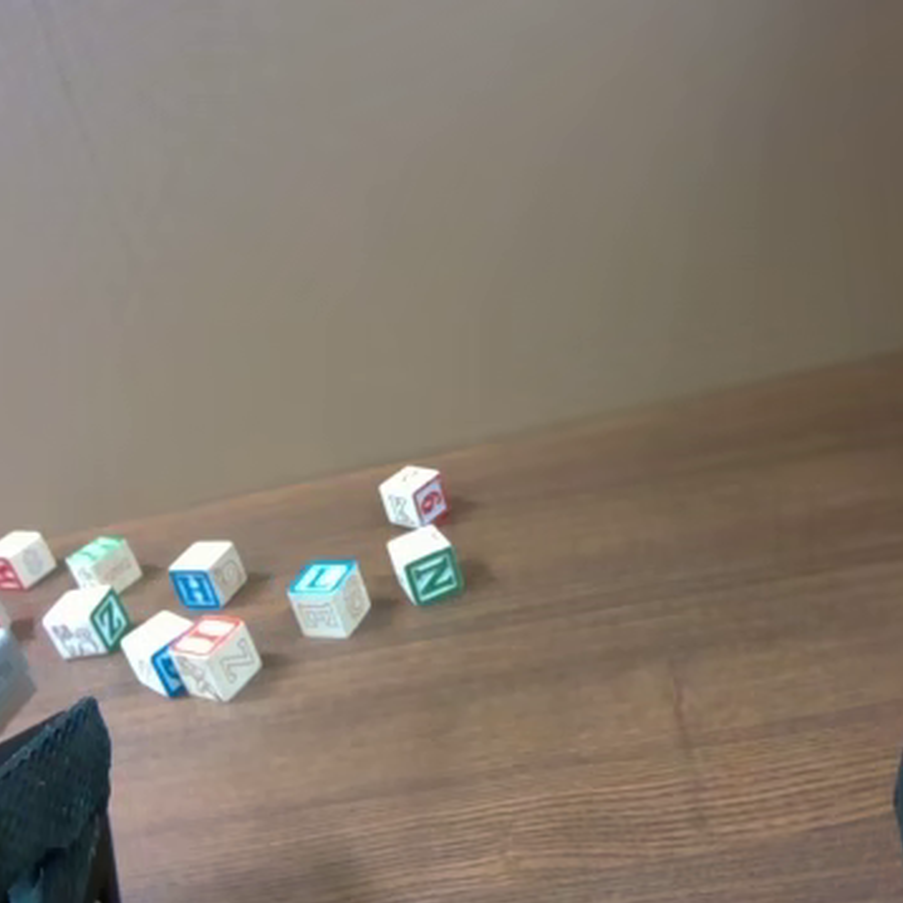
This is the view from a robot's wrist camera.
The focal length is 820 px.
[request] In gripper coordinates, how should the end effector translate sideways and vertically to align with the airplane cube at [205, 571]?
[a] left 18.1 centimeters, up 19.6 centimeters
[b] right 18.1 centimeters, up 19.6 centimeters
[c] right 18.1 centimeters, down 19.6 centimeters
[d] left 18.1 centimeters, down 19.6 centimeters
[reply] [d]
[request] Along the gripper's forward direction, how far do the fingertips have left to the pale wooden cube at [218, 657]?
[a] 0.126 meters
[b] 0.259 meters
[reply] [b]
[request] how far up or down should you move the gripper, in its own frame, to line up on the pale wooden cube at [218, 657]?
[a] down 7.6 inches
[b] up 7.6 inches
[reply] [a]
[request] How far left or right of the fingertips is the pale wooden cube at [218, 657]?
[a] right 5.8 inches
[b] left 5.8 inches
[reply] [b]
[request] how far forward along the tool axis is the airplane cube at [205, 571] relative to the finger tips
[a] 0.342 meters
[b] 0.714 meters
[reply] [a]
